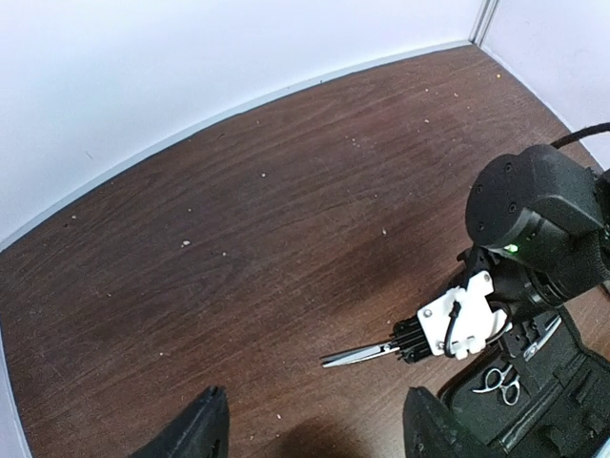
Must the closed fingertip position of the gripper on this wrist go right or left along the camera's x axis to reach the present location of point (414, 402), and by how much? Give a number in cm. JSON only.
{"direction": "right", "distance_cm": 3.1}

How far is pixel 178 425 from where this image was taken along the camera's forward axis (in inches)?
2.64

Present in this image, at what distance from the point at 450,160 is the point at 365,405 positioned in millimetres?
363

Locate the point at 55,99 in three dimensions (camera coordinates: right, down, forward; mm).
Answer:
(-347, -187, 308)

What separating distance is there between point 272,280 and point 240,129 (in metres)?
0.249

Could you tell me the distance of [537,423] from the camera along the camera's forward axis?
0.277 metres

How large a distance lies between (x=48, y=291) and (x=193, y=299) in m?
0.247

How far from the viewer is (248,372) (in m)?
0.327

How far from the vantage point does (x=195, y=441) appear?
6.8 centimetres

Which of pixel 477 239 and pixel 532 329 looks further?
pixel 532 329

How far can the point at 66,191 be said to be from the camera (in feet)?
1.403

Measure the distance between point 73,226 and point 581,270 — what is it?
1.954 feet

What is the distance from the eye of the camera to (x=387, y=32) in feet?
1.723

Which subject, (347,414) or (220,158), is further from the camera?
(220,158)

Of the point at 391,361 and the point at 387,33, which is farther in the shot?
the point at 387,33

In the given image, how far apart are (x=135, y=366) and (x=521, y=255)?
398 mm

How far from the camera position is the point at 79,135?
0.373 meters

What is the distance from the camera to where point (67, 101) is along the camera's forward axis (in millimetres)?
322

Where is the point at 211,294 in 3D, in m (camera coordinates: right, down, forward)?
(-0.121, 0.066, 0.364)

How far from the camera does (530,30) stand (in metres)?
0.507

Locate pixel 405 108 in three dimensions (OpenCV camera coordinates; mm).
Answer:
(156, -220, 495)

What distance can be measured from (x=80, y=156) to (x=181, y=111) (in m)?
0.180

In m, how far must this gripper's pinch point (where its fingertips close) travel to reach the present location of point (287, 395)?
0.254

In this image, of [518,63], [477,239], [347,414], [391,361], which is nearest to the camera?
[477,239]

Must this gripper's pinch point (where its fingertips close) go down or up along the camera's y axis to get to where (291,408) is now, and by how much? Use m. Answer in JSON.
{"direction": "down", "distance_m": 0.129}

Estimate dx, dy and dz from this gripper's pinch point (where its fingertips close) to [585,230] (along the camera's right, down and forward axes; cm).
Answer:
(15.1, -5.8, 4.1)

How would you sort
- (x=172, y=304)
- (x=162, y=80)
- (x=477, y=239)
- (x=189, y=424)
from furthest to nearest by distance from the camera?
(x=162, y=80)
(x=172, y=304)
(x=477, y=239)
(x=189, y=424)
